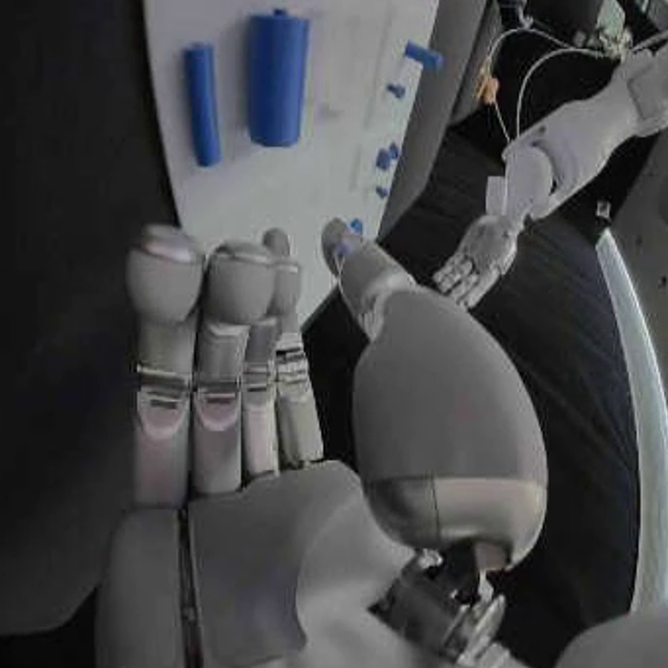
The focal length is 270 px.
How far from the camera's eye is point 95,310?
112mm

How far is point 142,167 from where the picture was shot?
101 mm

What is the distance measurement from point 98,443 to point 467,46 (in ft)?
2.706

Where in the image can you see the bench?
(16,194)

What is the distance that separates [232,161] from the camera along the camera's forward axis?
14.3 centimetres

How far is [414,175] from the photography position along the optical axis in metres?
0.572

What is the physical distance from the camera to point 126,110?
7.9 cm

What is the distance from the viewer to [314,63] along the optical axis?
149 millimetres

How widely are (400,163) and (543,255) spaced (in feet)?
6.042

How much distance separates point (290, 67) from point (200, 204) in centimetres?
8.3

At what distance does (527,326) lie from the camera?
121.2 centimetres

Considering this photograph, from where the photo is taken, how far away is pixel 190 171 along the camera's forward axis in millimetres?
123

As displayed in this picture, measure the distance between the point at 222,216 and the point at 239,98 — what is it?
2.47 inches

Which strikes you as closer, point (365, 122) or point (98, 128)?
point (98, 128)

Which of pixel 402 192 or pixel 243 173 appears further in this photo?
pixel 402 192

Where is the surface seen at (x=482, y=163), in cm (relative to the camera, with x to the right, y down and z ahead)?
(145.1, -128.5, 212.0)

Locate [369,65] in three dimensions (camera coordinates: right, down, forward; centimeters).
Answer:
(3.6, -20.1, 19.8)

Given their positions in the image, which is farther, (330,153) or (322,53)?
(330,153)
